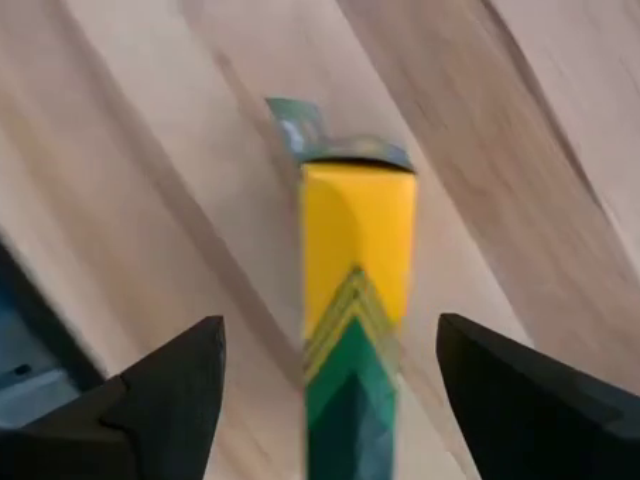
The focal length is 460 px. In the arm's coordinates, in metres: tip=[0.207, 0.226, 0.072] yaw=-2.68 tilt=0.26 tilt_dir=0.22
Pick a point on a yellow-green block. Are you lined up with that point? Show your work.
Yellow-green block: at (356, 268)
Spot straight below the gripper: (342, 324)
Gap right in the picture: about 0.003 m
Gap up in the picture: about 0.014 m
Picture right, in the arm's axes = (cos(yaw), sin(yaw)) = (cos(-2.68), sin(-2.68)) = (-0.895, -0.445)
Picture up, in the arm's axes = (-sin(yaw), cos(yaw)) = (0.445, -0.895)
Move = gap right * picture right + gap up * picture up = 0.003 * (-0.895, -0.445) + 0.014 * (0.445, -0.895) = (0.004, -0.014) m
Target = tip + move = (0.207, 0.226) + (0.004, -0.014) = (0.211, 0.212) m
Length of the move = sqrt(0.004^2 + (-0.014)^2) = 0.015 m
Lined up (within 0.02 m)? 0.015 < 0.02, so yes
